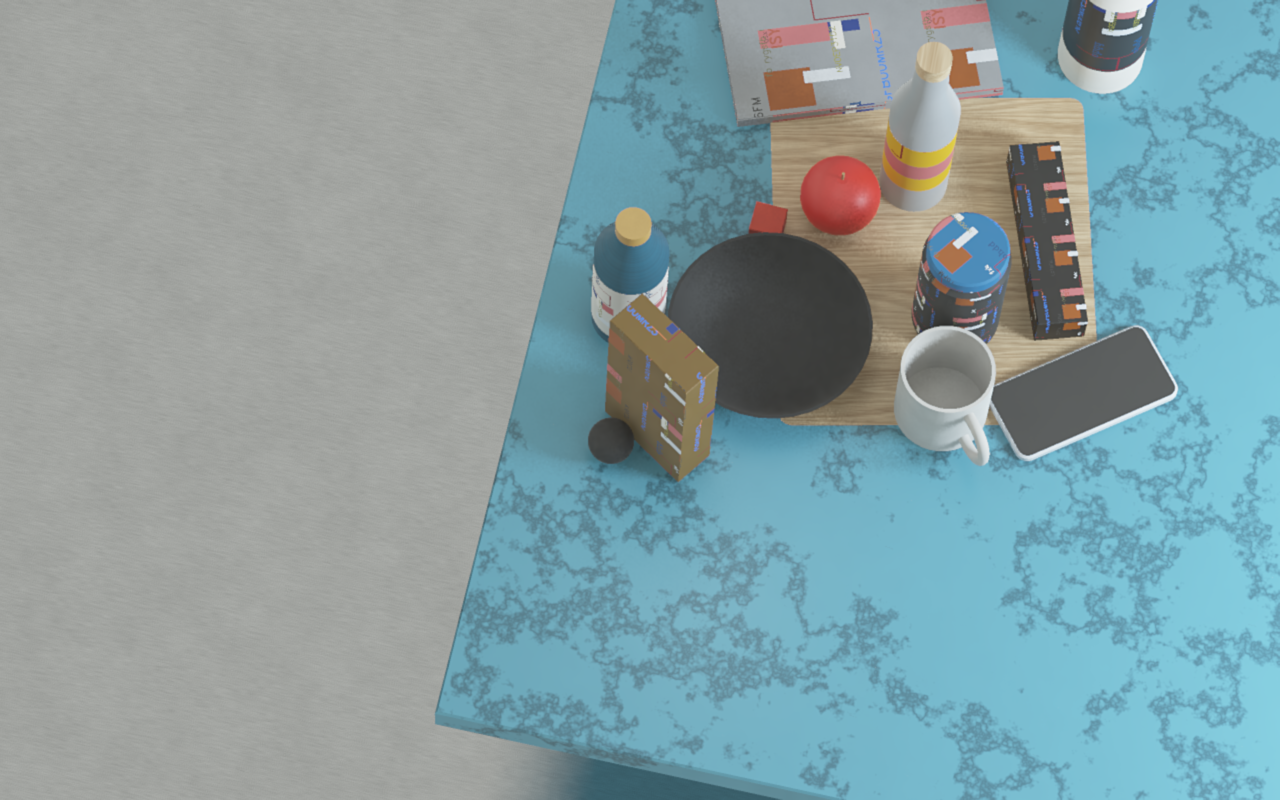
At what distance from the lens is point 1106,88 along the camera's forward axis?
14.687ft

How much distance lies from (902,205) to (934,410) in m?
0.241

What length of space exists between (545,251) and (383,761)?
58.0 centimetres

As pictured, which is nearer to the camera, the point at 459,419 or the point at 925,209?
the point at 925,209

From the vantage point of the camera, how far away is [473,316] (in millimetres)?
5156

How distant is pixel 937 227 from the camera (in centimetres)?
427.1

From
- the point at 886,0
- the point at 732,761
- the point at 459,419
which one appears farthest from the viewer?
the point at 459,419

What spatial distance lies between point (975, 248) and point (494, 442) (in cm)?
95.6

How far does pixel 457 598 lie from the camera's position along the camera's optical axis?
5.029 m

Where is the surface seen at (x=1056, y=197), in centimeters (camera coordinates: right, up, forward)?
(36.4, 17.7, 440.3)

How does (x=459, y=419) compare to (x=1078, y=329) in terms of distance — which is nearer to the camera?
(x=1078, y=329)

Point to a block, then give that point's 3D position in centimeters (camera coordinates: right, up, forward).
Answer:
[768,218], at (11.2, 15.8, 439.2)

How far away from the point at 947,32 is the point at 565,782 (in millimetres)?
909

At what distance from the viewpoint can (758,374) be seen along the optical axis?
4358 millimetres

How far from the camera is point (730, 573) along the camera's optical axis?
4286 mm

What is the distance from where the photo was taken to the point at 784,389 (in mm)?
4352

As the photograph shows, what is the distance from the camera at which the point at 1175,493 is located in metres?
4.328

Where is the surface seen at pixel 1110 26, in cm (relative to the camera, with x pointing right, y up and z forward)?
(40.8, 32.4, 437.2)

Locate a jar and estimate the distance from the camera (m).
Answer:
[962, 276], 4.253 m
